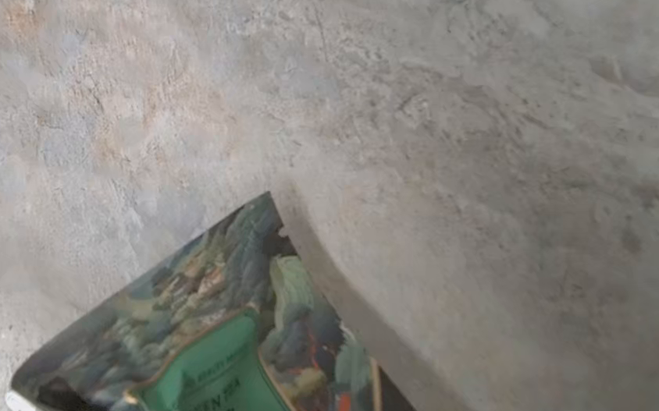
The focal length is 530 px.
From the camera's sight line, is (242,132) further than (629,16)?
No

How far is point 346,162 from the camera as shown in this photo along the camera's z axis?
0.527 feet

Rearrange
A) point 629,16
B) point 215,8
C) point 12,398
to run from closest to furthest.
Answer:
point 12,398
point 215,8
point 629,16

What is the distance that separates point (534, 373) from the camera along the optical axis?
0.161 m

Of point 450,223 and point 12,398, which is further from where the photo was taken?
point 450,223

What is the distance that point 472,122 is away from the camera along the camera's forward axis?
17.1cm

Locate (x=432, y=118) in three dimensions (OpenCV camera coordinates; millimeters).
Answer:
(27, -24, 169)

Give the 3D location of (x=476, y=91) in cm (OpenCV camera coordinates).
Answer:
(4.0, -3.2, 17.3)

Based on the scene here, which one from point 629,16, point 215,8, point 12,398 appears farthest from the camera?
point 629,16

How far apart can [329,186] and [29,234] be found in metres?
0.089

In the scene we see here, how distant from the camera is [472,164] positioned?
6.63 inches

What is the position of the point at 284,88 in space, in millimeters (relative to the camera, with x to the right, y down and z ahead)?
(-14, -33, 161)

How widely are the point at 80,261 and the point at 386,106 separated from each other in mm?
100

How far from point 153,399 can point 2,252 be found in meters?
0.074

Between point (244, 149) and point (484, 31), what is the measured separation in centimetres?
8.0

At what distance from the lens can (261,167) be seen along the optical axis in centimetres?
15.5

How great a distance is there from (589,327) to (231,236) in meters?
0.095

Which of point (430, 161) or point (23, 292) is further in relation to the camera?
point (430, 161)

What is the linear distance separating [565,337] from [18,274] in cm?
14.8

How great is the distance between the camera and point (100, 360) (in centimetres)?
10.2

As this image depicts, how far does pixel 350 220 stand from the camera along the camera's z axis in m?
0.158

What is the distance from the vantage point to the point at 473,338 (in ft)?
0.521

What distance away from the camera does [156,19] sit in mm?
157
